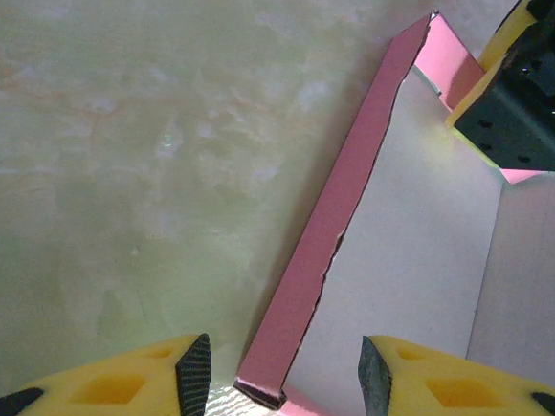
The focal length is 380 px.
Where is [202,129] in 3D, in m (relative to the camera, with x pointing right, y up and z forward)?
(-0.028, 0.029, 0.139)

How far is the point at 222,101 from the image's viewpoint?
0.477ft

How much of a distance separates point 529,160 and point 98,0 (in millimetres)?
194

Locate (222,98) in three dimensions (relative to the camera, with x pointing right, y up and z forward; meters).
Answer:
(-0.021, 0.042, 0.146)

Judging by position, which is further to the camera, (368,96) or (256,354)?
(368,96)

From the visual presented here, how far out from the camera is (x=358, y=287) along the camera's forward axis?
16.7cm

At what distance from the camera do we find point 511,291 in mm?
209

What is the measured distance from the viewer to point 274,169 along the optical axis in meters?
0.154

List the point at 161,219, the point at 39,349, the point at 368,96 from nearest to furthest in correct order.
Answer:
the point at 39,349, the point at 161,219, the point at 368,96

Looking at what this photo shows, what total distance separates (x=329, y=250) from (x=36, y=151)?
0.101 m

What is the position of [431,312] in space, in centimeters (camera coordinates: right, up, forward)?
(7.9, -5.4, 19.2)

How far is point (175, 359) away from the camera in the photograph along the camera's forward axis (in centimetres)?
7.5

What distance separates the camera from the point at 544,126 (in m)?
0.160

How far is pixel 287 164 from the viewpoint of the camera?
0.158 m

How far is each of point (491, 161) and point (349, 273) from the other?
10.1 cm

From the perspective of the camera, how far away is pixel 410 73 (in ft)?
0.708

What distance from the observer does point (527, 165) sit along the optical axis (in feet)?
0.596

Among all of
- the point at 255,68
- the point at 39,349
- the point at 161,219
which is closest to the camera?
the point at 39,349

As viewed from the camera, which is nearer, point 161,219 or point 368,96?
point 161,219

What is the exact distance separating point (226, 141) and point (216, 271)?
0.049 metres

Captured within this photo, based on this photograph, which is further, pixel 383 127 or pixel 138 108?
pixel 383 127

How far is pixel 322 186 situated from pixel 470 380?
10.9 centimetres

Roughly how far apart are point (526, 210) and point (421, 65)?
10.8 centimetres
